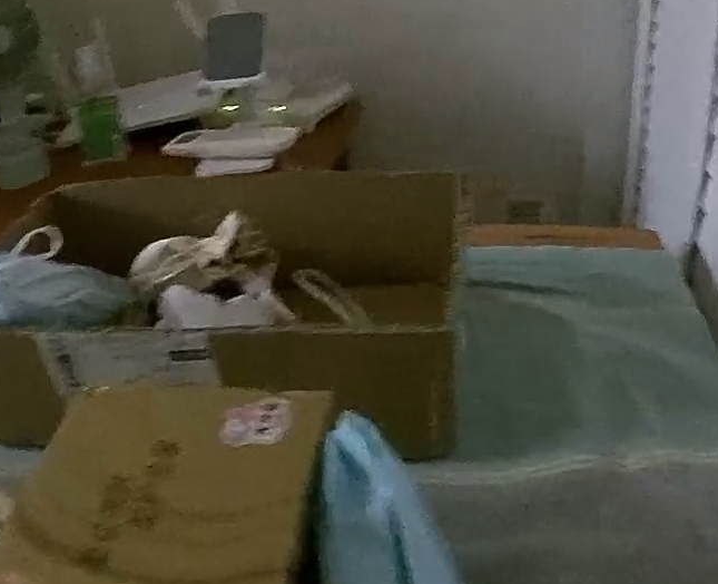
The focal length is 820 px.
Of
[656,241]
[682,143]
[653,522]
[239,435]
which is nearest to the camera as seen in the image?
[239,435]

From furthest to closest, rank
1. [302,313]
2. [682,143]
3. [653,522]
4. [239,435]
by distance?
[682,143] → [302,313] → [653,522] → [239,435]

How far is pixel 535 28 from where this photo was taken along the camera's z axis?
952 millimetres

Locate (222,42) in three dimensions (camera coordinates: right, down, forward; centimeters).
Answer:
(-13.8, -25.1, 80.3)

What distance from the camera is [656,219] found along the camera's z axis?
850mm

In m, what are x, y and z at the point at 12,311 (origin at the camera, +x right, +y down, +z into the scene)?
(-0.147, 0.003, 0.333)

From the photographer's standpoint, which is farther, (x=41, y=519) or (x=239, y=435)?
(x=239, y=435)

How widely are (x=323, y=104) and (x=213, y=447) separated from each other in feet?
2.287

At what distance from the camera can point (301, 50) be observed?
3.293ft

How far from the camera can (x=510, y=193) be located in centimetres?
106.0

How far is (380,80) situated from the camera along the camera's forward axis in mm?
1011

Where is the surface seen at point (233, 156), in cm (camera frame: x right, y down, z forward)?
(-12.3, -13.4, 80.5)

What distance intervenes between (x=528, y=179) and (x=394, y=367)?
2.589 ft

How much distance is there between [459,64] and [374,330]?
756mm

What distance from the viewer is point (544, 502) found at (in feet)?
0.966

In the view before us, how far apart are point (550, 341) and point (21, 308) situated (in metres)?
0.241

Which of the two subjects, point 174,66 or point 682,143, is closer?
point 682,143

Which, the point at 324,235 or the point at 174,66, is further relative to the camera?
the point at 174,66

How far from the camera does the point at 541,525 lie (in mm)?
285

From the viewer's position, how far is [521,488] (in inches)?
11.94

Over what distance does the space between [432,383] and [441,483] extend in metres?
0.041

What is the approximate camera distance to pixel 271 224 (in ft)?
1.419

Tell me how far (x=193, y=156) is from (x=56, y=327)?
1.624ft
